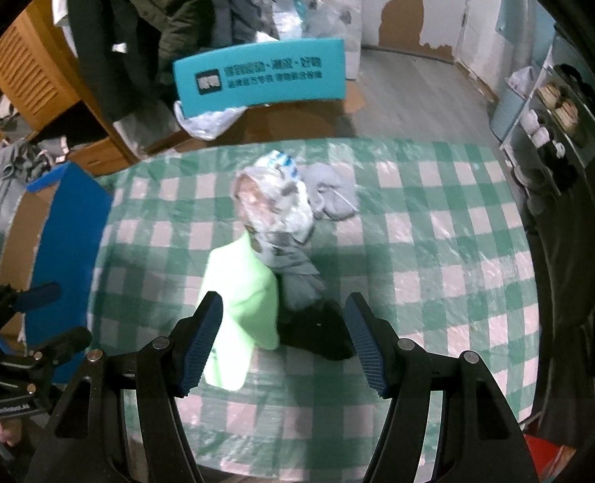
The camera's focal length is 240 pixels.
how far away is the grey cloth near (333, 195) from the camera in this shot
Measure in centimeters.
~23.7 cm
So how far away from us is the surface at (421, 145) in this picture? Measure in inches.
~10.8 in
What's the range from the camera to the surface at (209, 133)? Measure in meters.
~0.447 m
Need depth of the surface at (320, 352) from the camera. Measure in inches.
~8.6 in
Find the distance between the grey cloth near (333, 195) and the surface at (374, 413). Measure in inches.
~8.9 in
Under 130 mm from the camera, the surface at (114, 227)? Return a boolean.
false
